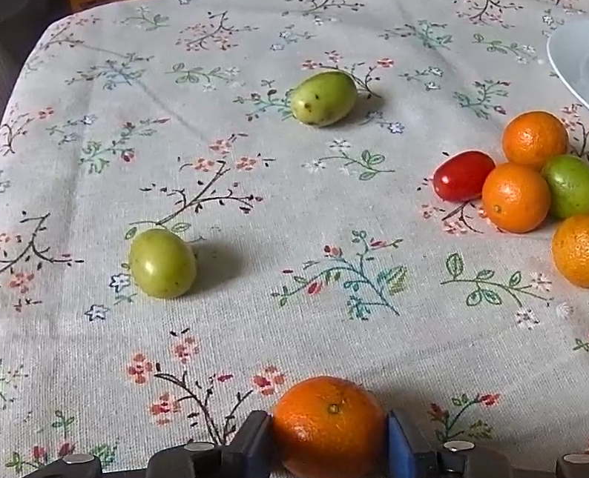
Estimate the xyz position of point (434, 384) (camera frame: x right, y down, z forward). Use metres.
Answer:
(0.047, 0.049, 0.176)

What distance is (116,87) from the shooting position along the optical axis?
12.32 inches

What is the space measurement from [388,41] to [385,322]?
21.4 cm

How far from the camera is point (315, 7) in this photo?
38.0cm

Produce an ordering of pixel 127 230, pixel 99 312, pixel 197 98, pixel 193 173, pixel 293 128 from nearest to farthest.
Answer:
1. pixel 99 312
2. pixel 127 230
3. pixel 193 173
4. pixel 293 128
5. pixel 197 98

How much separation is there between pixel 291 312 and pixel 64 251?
10.3 cm

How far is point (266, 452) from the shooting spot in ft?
0.41

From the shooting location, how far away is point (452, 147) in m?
0.26

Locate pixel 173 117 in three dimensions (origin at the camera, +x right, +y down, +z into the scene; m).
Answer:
(-0.066, -0.066, 0.290)

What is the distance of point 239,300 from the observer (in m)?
0.20

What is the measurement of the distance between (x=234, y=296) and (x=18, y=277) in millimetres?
93

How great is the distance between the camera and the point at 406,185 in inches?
9.77

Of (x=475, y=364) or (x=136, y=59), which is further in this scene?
(x=136, y=59)

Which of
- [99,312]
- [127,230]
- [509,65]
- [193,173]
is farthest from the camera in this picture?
[509,65]

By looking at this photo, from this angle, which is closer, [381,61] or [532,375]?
[532,375]

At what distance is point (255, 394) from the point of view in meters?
0.18

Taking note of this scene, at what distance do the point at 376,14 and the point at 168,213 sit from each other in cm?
22.9

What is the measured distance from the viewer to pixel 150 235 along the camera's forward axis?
0.20 metres

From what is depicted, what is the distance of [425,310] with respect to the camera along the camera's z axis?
0.20 m

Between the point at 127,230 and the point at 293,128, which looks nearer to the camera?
the point at 127,230

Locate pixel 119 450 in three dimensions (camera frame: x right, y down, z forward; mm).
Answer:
(-57, 67, 162)

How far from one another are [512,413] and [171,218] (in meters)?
0.16

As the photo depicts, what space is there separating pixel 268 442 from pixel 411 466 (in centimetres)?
4.0
